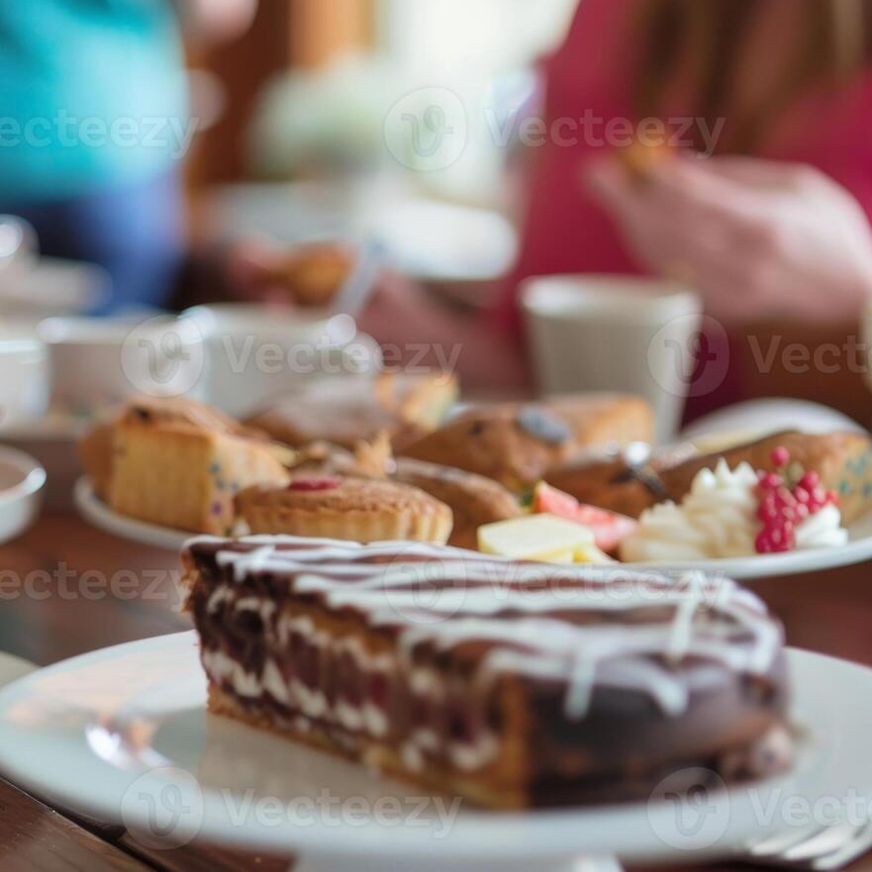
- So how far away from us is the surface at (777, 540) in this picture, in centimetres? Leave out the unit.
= 82.3
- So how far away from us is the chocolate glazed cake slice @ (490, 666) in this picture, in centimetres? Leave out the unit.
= 60.0
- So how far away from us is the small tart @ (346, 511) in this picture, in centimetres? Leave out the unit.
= 81.7
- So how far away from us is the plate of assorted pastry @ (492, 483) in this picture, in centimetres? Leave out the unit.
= 88.0
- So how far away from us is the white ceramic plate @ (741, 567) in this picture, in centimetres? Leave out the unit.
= 79.9
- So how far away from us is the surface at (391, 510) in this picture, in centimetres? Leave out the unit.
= 81.4
